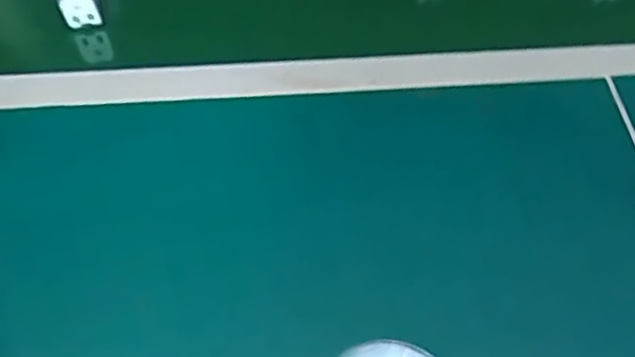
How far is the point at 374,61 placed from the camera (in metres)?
0.607

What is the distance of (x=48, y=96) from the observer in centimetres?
60.7

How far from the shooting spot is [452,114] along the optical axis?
1.789 ft

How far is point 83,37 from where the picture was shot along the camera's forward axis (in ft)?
2.168

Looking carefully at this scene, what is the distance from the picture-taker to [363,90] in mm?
560

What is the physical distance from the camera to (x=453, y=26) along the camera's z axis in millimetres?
931

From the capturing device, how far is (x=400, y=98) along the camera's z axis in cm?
55.6
